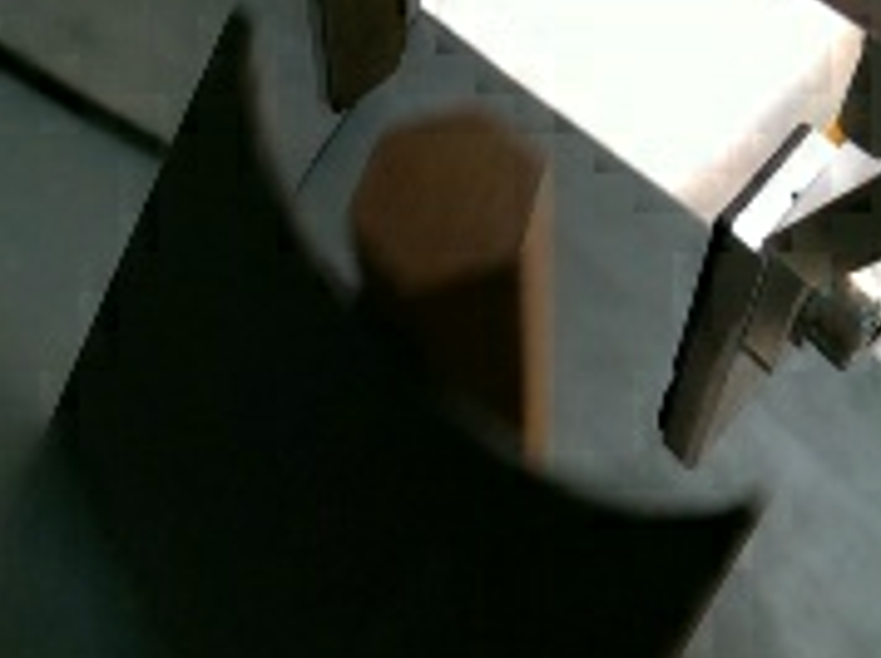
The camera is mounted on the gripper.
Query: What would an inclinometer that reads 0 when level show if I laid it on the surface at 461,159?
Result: Around 56 degrees.
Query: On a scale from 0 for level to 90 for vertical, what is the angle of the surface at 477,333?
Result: Around 67 degrees.
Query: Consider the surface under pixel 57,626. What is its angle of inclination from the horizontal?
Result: Around 0 degrees.
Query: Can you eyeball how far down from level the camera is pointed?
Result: Around 7 degrees.
